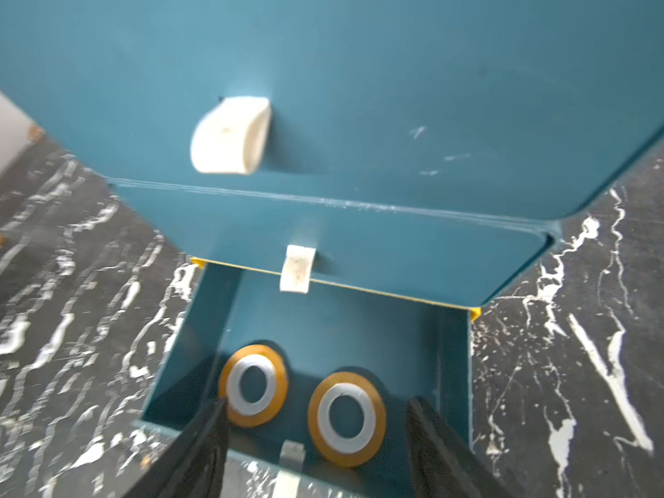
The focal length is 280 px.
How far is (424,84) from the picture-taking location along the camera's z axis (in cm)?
6.3

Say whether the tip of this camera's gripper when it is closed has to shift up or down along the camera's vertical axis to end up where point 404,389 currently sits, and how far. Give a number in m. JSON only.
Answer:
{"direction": "down", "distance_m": 0.045}

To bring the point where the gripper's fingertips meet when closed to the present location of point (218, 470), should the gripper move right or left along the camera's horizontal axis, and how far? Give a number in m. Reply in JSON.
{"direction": "left", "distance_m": 0.025}

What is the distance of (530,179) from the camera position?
7.7 cm

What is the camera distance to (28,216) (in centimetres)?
35.0

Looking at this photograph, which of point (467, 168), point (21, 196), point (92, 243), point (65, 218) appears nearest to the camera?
point (467, 168)

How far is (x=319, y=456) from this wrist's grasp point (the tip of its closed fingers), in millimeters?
132

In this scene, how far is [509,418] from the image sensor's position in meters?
0.19

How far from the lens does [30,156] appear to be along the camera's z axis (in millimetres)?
413

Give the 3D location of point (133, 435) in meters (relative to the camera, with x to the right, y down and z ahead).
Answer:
(-0.160, 0.140, 0.215)

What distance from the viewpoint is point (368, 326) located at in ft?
0.75

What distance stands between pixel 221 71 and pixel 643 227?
33.4 centimetres

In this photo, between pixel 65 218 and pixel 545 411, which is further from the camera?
pixel 65 218

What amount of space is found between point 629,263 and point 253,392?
312 mm

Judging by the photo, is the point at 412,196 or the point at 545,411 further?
the point at 545,411

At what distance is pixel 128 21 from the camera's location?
2.53 inches

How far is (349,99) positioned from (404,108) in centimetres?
1.4

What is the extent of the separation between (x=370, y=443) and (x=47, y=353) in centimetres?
31.3

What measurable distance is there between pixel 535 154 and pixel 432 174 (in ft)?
0.08

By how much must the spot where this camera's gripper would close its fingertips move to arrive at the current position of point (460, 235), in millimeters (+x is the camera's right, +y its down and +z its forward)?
(50, -56, 8)

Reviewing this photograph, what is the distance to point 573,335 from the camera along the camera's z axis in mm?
213

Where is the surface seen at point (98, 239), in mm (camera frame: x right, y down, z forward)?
(-276, -10, 315)

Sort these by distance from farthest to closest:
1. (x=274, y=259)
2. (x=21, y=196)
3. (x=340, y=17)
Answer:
(x=21, y=196) > (x=274, y=259) > (x=340, y=17)

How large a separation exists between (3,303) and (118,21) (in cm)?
40.2

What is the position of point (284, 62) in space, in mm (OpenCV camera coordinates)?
(-11, -41, 66)

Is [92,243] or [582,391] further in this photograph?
[92,243]

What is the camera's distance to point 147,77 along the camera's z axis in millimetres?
76
